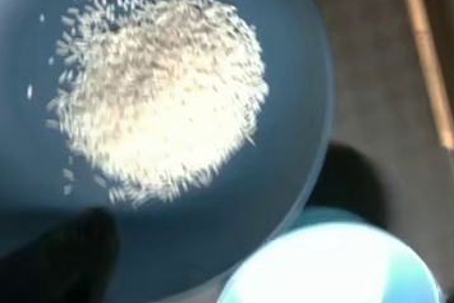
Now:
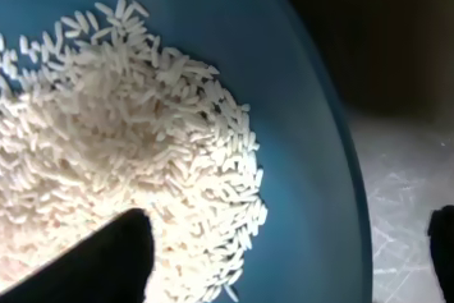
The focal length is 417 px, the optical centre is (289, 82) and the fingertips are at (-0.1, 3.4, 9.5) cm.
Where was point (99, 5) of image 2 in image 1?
out of view
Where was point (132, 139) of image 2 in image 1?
[195, 46]
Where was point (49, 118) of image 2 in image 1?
[139, 40]
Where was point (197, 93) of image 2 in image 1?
[225, 21]
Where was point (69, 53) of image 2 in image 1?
[148, 3]
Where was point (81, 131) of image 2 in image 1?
[162, 44]
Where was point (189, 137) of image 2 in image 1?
[223, 44]
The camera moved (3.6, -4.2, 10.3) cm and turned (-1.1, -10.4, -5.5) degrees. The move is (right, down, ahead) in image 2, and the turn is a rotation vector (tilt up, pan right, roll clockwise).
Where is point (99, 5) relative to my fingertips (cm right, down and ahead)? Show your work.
Match in image 1: out of view, so can't triangulate
Depth by eye ≈ 11.9 cm
Right of the camera = (x - centre x) × depth / focal length = (99 - 289) × 11.9 / 417 = -5.4 cm
Down from the camera = (y - centre y) × depth / focal length = (5 - 82) × 11.9 / 417 = -2.2 cm
From the fingertips = (right, down, depth) - fingertips = (-5.4, -2.2, 11.9) - (-0.1, 3.4, 9.5) = (-5.3, -5.6, 2.4) cm
Between the fingers? no
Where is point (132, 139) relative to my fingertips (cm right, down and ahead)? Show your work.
Match in image 1: (195, 46)
Lens distortion: small
Corrected for the turn = (195, 46) rotated by (1.1, 10.4, 5.5) degrees = (276, 34)
Disparity in x = 276 - 132 = 144 px
Pixels from centre = 276 - 289 = -13 px
Depth = (focal length × move right - pixels from centre × move ahead) / disparity = (417 × 3.6 - (-13) × 10.3) / 144 = (1501.2 - (-133.9)) / 144 = 1635.1 / 144 = 11.4 cm
Right of the camera = (x - centre x) × depth / focal length = (132 - 289) × 11.4 / 417 = -4.3 cm
Down from the camera = (y - centre y) × depth / focal length = (139 - 82) × 11.4 / 417 = 1.6 cm
From the fingertips = (right, down, depth) - fingertips = (-4.3, 1.6, 11.4) - (-0.1, 3.4, 9.5) = (-4.2, -1.8, 1.9) cm
Between the fingers? no
